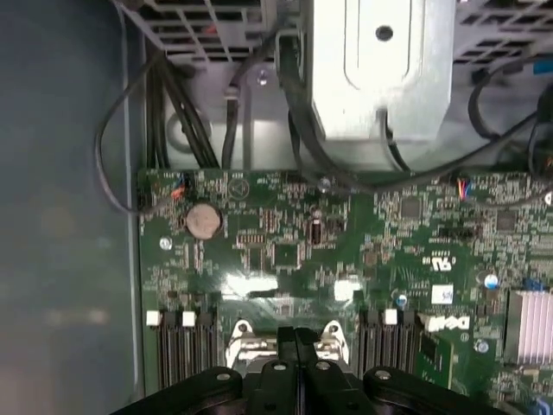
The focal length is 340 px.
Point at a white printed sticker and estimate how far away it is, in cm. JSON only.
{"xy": [442, 293], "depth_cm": 20.9}
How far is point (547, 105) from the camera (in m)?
0.151
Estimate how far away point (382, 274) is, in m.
0.208
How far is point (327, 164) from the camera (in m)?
0.147
